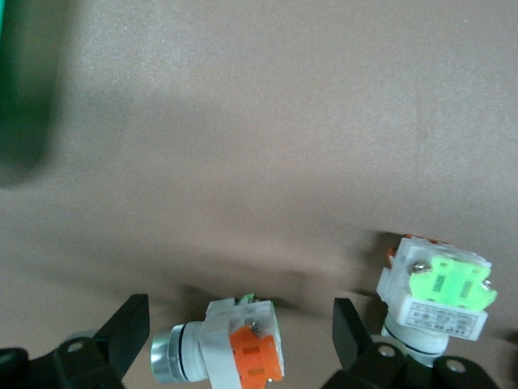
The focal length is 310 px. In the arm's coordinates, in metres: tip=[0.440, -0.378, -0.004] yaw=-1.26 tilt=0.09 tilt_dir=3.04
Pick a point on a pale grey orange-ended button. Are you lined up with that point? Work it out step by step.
Pale grey orange-ended button: at (231, 352)
Where the gripper would land: (241, 316)
Error right in the picture ~ -0.003 m
Error up in the picture ~ -0.005 m
Picture right, in the arm's axes = (cos(yaw), sin(yaw)) = (cos(-1.26), sin(-1.26)) = (0.306, -0.952)
Picture up, in the arm's axes = (-sin(yaw), cos(yaw)) = (0.952, 0.306)
Move = error right * picture right + error up * picture up = -0.003 * (0.306, -0.952) + (-0.005) * (0.952, 0.306) = (-0.006, 0.001) m
Goal = tip + move = (0.440, -0.378) + (-0.006, 0.001) = (0.434, -0.377) m
Length of the move = sqrt((-0.006)**2 + 0.001**2) = 0.006 m
Lined up (within 0.02 m)? 0.006 < 0.02, so yes
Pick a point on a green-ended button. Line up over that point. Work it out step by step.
Green-ended button: at (441, 292)
Where the gripper would land: (241, 316)
Error right in the picture ~ 0.089 m
Error up in the picture ~ 0.025 m
Picture right, in the arm's axes = (cos(yaw), sin(yaw)) = (cos(-1.26), sin(-1.26)) = (0.306, -0.952)
Picture up, in the arm's axes = (-sin(yaw), cos(yaw)) = (0.952, 0.306)
Move = error right * picture right + error up * picture up = 0.089 * (0.306, -0.952) + 0.025 * (0.952, 0.306) = (0.051, -0.077) m
Goal = tip + move = (0.440, -0.378) + (0.051, -0.077) = (0.491, -0.455) m
Length of the move = sqrt(0.051**2 + (-0.077)**2) = 0.092 m
Lined up already (within 0.02 m)? 0.092 >= 0.02, so no
